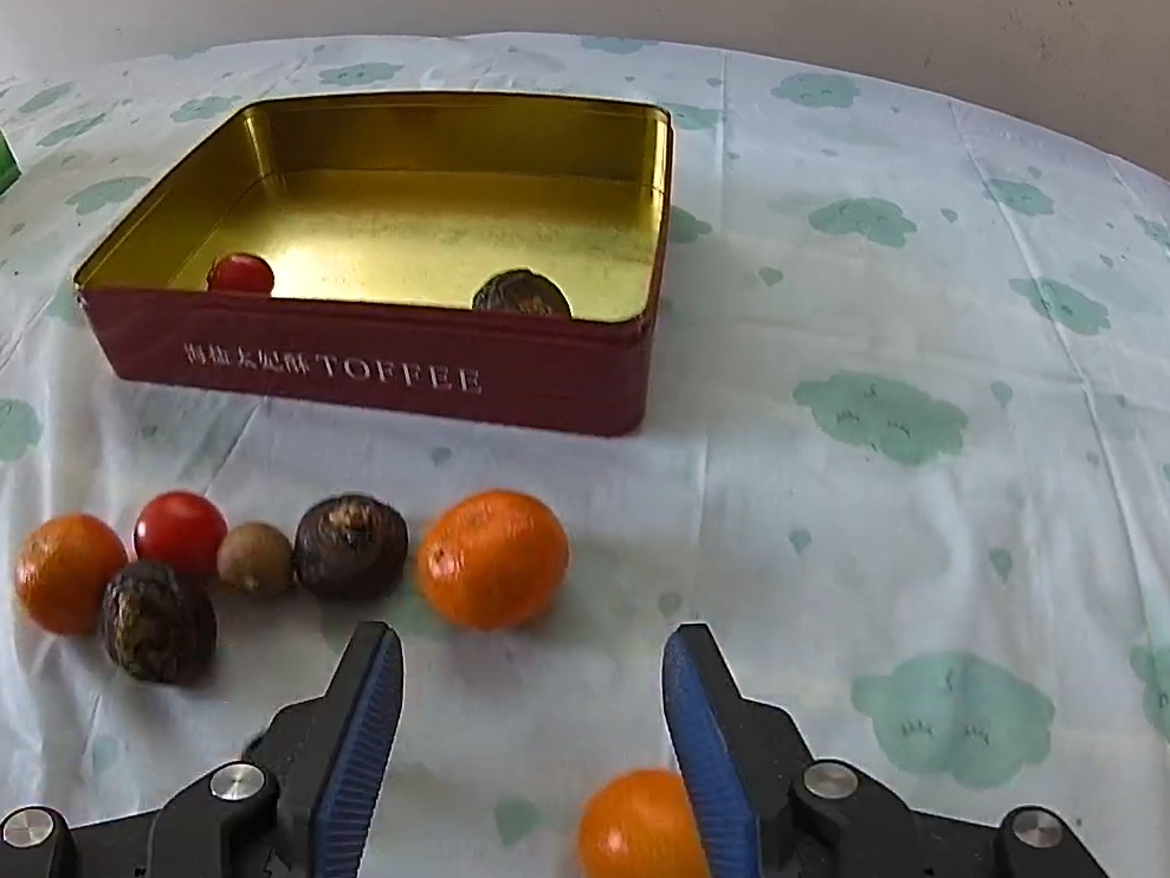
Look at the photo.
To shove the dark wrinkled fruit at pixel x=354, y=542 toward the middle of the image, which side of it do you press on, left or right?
Left.
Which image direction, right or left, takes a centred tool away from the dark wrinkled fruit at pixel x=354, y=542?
Right.
